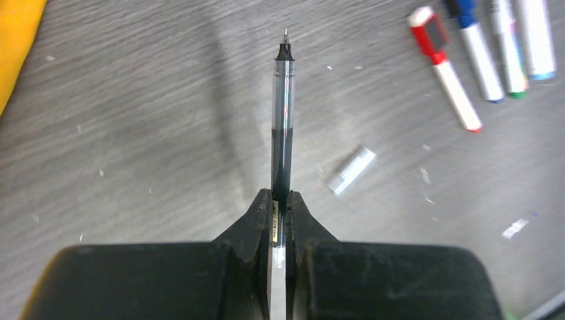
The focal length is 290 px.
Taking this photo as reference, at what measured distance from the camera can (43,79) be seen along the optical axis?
0.143 metres

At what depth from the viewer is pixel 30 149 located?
0.492ft

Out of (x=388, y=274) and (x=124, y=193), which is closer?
(x=388, y=274)

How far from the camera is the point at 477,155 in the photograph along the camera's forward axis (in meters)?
0.252

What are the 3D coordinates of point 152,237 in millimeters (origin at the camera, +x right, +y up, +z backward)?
(-83, -48, -184)

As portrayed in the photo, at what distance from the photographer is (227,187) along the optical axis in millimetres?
190

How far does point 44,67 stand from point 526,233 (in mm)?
435

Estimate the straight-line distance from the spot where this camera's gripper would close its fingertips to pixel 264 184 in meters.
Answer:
0.049

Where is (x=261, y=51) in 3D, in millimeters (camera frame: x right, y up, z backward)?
(-12, 66, -171)

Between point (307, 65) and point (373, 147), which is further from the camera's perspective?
point (373, 147)

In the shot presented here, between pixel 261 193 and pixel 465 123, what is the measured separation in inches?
7.45

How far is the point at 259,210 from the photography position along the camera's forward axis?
111 millimetres

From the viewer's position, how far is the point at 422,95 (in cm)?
21.6

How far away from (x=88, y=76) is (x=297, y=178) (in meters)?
0.137

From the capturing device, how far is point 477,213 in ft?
0.900

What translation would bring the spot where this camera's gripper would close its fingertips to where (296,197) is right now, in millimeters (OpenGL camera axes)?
(9, 2, 19)

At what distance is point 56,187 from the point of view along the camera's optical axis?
159 mm

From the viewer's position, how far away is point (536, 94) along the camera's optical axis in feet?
0.826

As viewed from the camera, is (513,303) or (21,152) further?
(513,303)

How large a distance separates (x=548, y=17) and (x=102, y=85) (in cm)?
33.0

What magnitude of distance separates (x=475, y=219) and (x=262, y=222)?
265 mm

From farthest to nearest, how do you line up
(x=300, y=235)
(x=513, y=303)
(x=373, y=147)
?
(x=513, y=303)
(x=373, y=147)
(x=300, y=235)

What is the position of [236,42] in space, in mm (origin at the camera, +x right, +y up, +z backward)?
(-26, 69, -166)

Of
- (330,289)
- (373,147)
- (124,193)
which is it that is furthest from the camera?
(373,147)

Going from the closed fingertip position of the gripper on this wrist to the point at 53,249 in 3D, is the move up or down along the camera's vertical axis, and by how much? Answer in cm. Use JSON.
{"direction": "down", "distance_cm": 3.4}

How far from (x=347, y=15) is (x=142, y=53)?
0.124 metres

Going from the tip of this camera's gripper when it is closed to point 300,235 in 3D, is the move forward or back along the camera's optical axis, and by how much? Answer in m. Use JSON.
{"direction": "back", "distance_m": 0.064}
